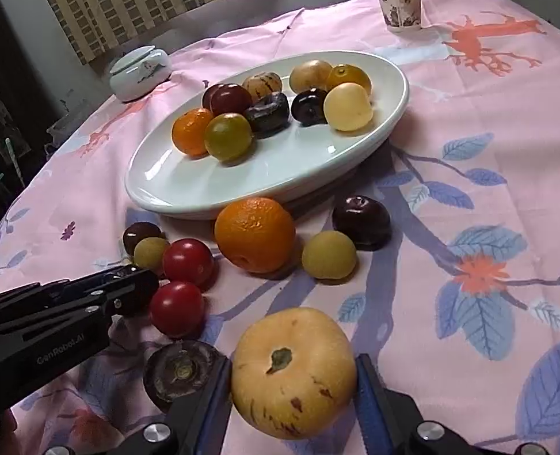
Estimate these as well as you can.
camera to the spot at pixel (8, 257) distance pls
Measure in cm. Reply in plain English. -> It's roughly 38.7 cm from the lens.
Depth to the spot at pixel (206, 147), please. Measure in cm. Reply in plain English. -> 28.8 cm.
Which lies at the greater depth: the spot at pixel (122, 141) or the spot at pixel (248, 447)? Reply in plain English. -> the spot at pixel (122, 141)
Say which is more distant from the camera: the spot at pixel (64, 64) or the spot at pixel (429, 341). Reply in plain English. -> The more distant is the spot at pixel (64, 64).
Find the distance between the spot at pixel (524, 387) and the camera. Measure in cm. Reply in plain English. -> Approximately 10.6 cm.
Straight-line distance, the spot at pixel (429, 341) to the spot at pixel (64, 64)? Measure in cm. Reply in plain English. -> approx 186.0 cm
Judging from the image, how far is the spot at pixel (8, 257) from the spot at pixel (248, 447)? Measure in cm. Reply in plain English. -> approx 44.8 cm
